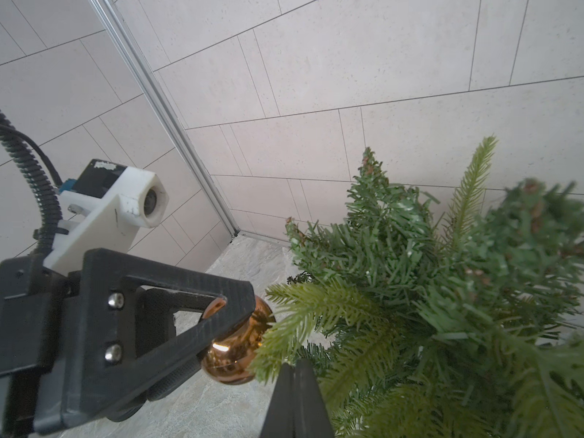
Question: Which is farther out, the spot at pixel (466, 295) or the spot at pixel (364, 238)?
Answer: The spot at pixel (364, 238).

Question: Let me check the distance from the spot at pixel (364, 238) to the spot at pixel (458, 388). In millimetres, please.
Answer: Approximately 83mm.

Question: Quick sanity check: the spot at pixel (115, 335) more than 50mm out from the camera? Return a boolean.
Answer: True

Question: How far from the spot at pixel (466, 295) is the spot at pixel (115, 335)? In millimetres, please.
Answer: Approximately 150mm.

